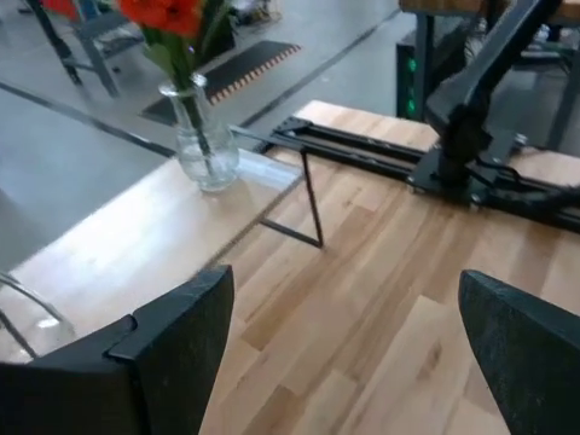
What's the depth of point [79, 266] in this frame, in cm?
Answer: 44
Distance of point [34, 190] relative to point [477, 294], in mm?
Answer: 2865
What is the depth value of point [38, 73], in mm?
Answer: 3960
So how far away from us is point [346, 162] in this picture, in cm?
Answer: 74
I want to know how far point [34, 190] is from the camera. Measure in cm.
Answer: 247
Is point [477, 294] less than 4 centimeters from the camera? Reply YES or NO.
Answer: NO
